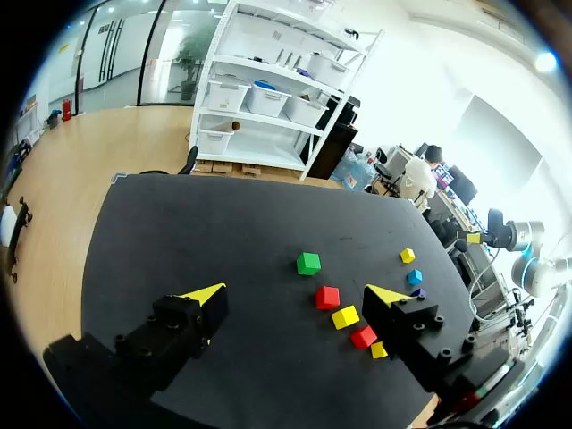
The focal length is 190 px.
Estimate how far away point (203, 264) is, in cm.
26.2
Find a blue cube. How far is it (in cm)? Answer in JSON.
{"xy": [414, 277], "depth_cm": 41.3}
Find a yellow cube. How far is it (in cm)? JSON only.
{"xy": [344, 317], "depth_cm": 26.4}
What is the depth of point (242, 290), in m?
0.26
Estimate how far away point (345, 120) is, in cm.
169.8
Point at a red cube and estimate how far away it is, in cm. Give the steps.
Position in the image: (326, 295)
Opposite edges: (315, 298), (339, 298)
Size in the image = 339 − 315 = 24 px
Physical size ≈ 3.9 cm
Distance = focal length × physical size / size in the image = 190 × 3.9 / 24 = 30.9 cm
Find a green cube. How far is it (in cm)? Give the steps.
Position in the image: (308, 265)
Opposite edges: (297, 263), (319, 263)
Size in the image = 319 − 297 = 22 px
Physical size ≈ 3.9 cm
Distance = focal length × physical size / size in the image = 190 × 3.9 / 22 = 33.7 cm
